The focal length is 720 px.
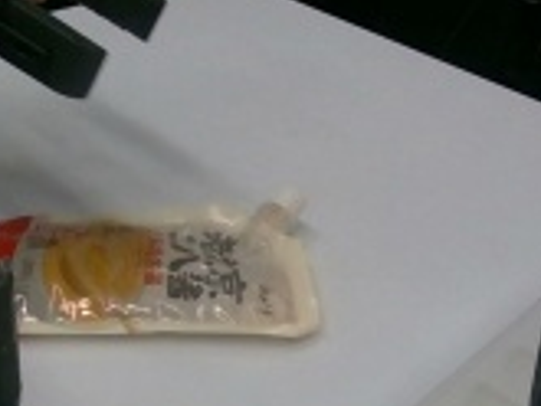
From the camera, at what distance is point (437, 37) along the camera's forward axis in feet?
5.84

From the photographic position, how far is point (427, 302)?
0.35m

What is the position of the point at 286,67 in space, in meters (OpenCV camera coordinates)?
(0.011, -0.105, 0.572)

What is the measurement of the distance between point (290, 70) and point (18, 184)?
24.4 cm

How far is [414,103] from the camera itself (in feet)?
1.76

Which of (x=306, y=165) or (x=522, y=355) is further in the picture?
(x=306, y=165)

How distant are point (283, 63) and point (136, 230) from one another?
0.26 m

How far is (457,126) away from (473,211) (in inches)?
4.13

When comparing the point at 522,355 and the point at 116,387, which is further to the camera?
the point at 116,387

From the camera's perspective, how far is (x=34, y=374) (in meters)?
0.29

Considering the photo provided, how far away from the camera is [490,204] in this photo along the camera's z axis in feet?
1.42

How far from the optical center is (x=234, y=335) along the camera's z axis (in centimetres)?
32.4

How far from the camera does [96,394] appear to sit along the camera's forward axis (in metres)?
0.29

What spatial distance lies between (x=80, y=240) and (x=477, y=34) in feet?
5.13

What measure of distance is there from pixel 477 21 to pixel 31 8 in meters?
1.60

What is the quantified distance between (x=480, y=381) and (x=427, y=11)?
1625 mm

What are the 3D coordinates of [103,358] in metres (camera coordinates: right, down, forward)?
(-0.074, 0.068, 0.304)

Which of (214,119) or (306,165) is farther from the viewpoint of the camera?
(214,119)

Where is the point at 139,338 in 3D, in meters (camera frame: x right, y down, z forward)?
(-0.060, 0.062, 0.316)

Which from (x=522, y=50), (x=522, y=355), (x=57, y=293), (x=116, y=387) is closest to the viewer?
(x=522, y=355)

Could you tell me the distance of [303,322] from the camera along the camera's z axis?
32.9 centimetres

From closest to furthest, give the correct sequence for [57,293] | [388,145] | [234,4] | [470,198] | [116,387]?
[116,387] < [57,293] < [470,198] < [388,145] < [234,4]

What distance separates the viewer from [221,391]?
29.5 cm
